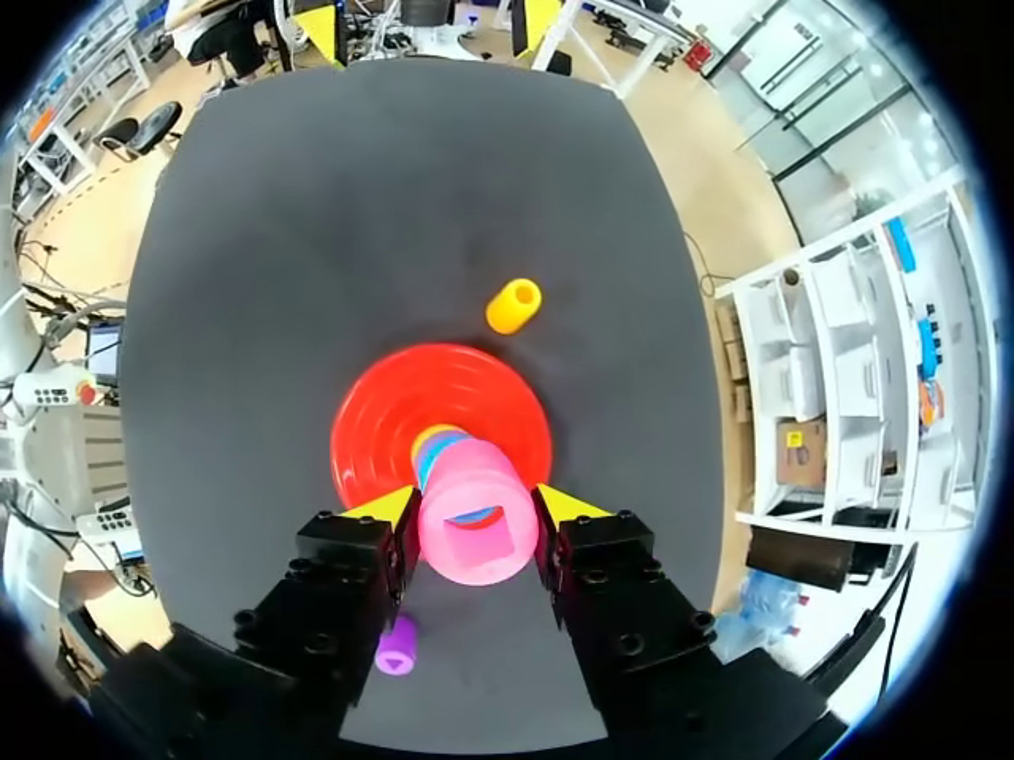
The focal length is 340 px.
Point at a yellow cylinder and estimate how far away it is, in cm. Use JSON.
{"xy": [515, 304], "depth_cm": 23.3}
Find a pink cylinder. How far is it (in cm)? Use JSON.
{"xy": [495, 539], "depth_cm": 8.3}
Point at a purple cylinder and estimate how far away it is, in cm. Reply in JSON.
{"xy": [396, 640], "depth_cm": 19.4}
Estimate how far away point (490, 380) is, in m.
0.253
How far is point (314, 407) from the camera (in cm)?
24.2
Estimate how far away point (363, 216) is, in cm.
27.1
